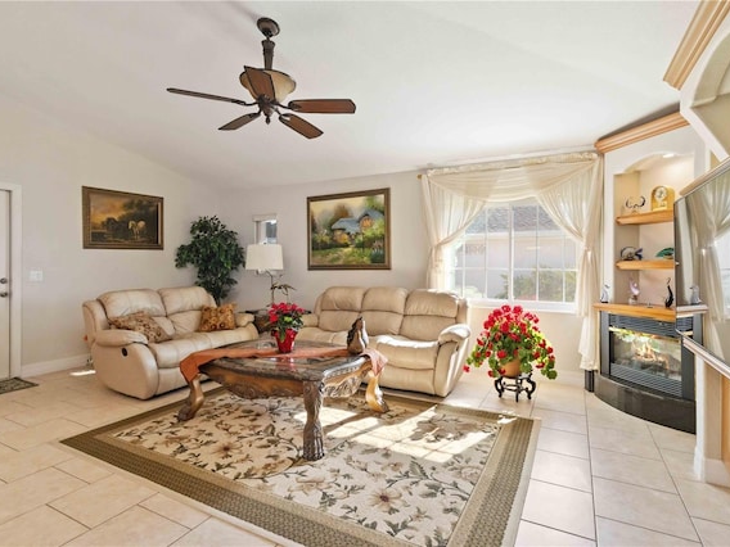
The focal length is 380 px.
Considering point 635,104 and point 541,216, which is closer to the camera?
point 635,104

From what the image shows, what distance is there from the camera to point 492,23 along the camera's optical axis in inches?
92.3

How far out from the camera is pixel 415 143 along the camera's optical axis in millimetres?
4115

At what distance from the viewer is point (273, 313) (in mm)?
3092

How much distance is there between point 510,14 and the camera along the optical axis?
2.23 meters

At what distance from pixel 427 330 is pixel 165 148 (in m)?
4.10

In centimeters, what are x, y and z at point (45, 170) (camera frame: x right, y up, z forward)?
(-376, 122, 465)

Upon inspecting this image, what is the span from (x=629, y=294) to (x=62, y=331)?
6.31m

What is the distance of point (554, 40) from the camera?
2397 millimetres

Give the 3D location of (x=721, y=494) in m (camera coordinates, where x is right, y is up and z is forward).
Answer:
(1.94, -1.21, 2.04)

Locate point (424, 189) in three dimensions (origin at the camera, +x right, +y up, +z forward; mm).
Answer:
(730, 1020, 4641)

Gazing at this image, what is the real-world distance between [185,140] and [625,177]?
4877mm

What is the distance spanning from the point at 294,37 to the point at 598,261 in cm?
339

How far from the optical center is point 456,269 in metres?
4.72

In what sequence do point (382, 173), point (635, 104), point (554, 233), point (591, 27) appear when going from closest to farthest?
point (591, 27)
point (635, 104)
point (554, 233)
point (382, 173)

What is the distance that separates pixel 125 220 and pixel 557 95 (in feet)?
17.5

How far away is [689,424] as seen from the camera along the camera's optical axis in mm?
2766

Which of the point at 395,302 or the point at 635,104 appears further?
the point at 395,302

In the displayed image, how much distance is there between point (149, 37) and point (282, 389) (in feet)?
9.66

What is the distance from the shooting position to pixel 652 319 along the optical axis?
3074 mm

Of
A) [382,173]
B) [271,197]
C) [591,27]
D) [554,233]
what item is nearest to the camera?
[591,27]

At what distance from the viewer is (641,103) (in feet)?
9.77

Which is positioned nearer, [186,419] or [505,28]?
[505,28]
